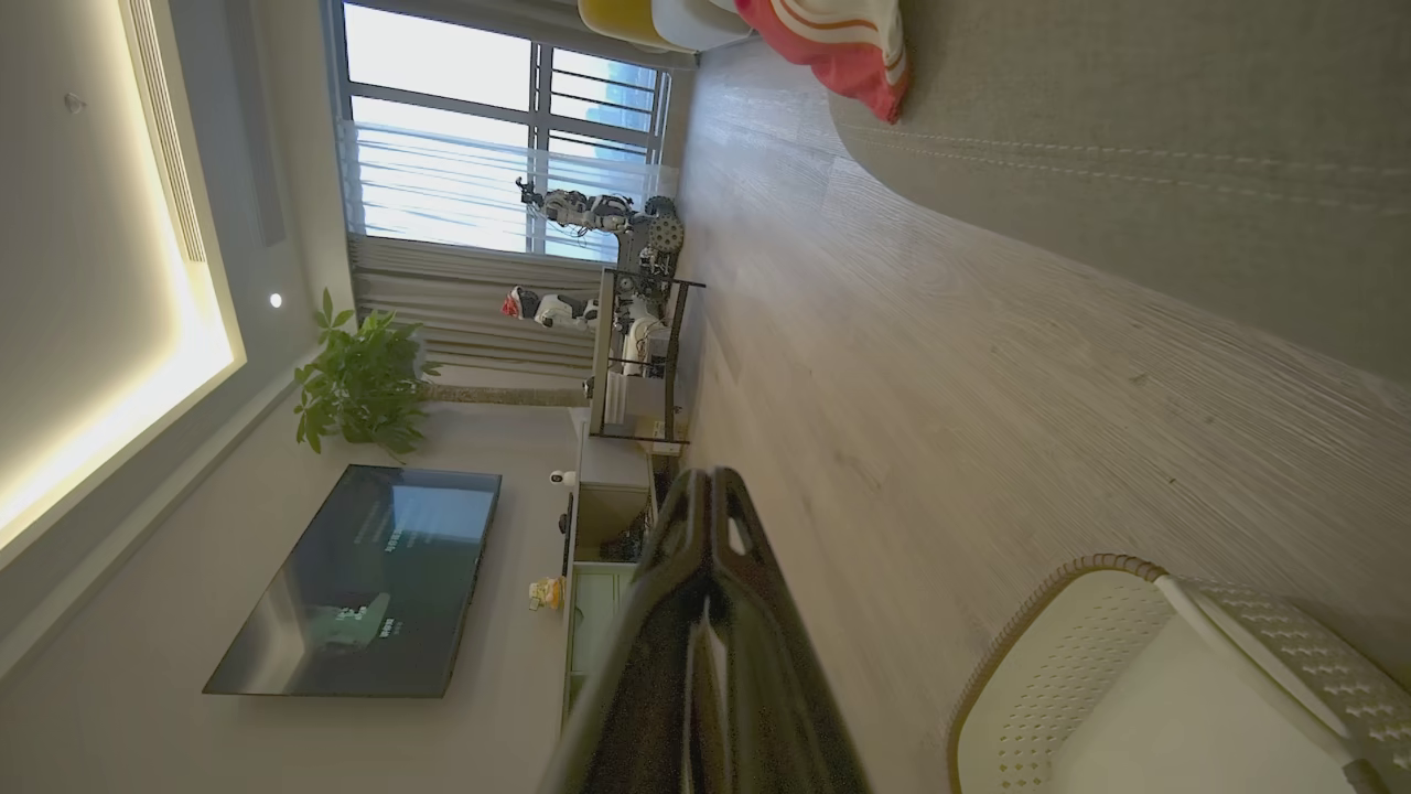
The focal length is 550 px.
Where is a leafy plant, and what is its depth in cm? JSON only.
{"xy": [365, 387], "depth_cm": 329.1}
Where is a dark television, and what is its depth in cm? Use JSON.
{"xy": [349, 632], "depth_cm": 212.5}
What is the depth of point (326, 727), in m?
1.88
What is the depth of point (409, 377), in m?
3.36
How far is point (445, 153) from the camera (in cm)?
351.5
